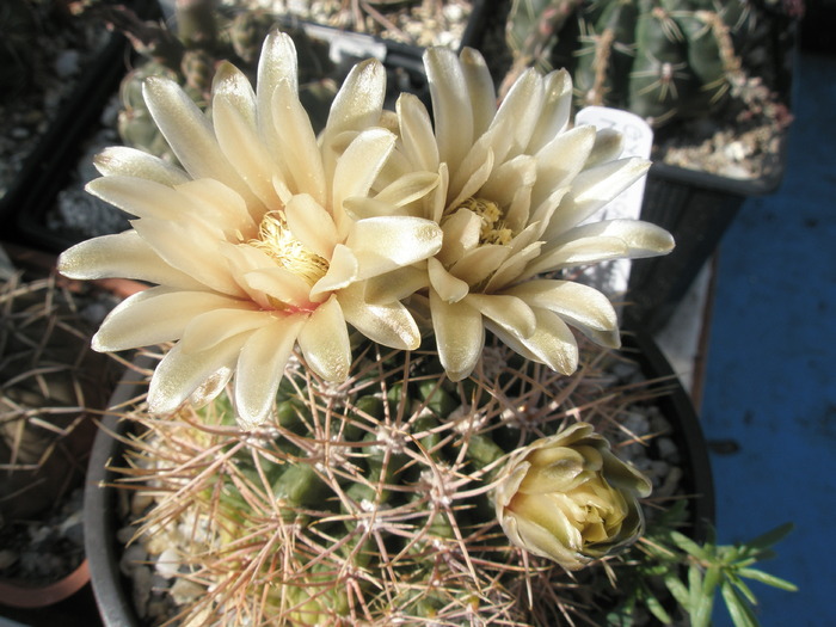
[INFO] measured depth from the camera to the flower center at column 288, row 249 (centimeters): 17
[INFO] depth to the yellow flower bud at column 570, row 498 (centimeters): 16
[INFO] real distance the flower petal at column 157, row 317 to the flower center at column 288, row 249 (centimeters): 2
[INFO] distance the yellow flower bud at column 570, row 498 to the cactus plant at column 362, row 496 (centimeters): 4
